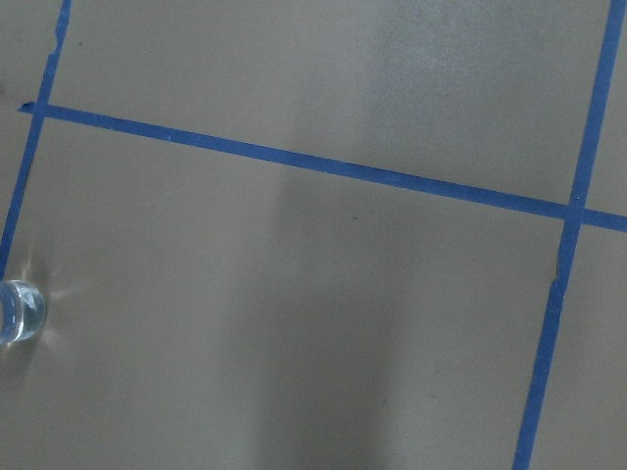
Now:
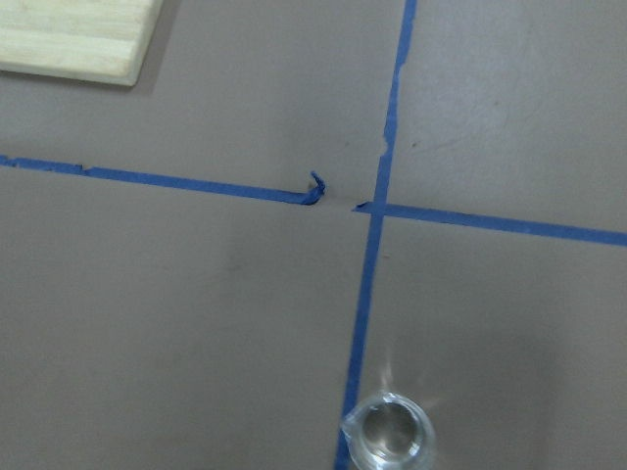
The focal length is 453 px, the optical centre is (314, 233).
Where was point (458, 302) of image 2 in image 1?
[96, 204]
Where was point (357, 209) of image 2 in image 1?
[21, 108]
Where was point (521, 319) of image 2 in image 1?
[147, 223]
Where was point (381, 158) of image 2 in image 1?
[49, 56]
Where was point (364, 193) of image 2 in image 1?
[30, 92]
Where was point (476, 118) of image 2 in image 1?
[142, 19]
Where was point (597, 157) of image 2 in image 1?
[245, 66]
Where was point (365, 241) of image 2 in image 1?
[25, 141]
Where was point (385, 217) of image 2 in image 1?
[45, 119]
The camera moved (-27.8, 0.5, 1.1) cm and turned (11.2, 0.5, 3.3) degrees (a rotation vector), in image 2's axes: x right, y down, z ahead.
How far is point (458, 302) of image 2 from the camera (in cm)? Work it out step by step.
Match in image 1: (96, 204)
Lens distortion: small
With the camera's turn undone = (96, 204) rotated by (-11.2, -0.5, -3.3) degrees = (90, 306)
Shift in x = 90 - 458 = -368 px
Pixels from centre = 90 - 314 = -224 px
Depth = (focal length * move right - pixels from centre * move ahead) / shift = (453 * (-27.8) - (-224) * 1.1) / (-368) = (-12593.4 - (-246.4)) / (-368) = -12347 / (-368) = 33.6 cm
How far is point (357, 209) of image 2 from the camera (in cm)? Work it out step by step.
Match in image 1: (21, 108)
Lens distortion: small
With the camera's turn undone = (21, 108) rotated by (-11.2, -0.5, -3.3) degrees = (20, 216)
Shift in x = 20 - 357 = -337 px
Pixels from centre = 20 - 314 = -294 px
Depth = (focal length * move right - pixels from centre * move ahead) / shift = (453 * (-27.8) - (-294) * 1.1) / (-337) = (-12593.4 - (-323.4)) / (-337) = -12270 / (-337) = 36.4 cm
